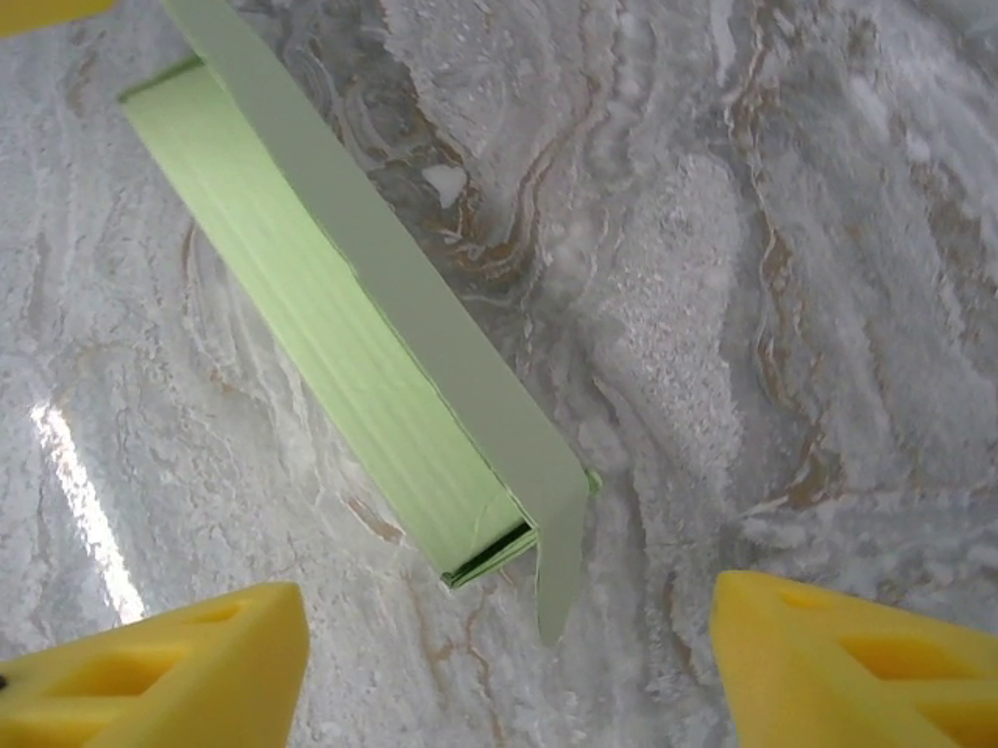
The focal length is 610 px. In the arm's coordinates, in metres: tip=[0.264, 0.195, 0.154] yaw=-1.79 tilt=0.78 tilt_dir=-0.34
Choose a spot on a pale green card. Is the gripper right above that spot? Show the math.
Pale green card: pixel (220, 131)
Where the gripper would land: (464, 593)
Offset right in the image ≈ -0.068 m
Offset up in the image ≈ 0.116 m
Image right, in the arm's axes = (cos(yaw), sin(yaw)) = (cos(-1.79), sin(-1.79)) = (-0.217, -0.976)
Image up, in the arm's axes = (-sin(yaw), cos(yaw)) = (0.976, -0.217)
Move = offset right * image right + offset up * image up = -0.068 * (-0.217, -0.976) + 0.116 * (0.976, -0.217) = (0.128, 0.041) m
Target = tip + move = (0.264, 0.195) + (0.128, 0.041) = (0.392, 0.236) m
Length of the move = sqrt(0.128^2 + 0.041^2) = 0.134 m
Lined up (within 0.02 m)? 0.134 >= 0.02, so no
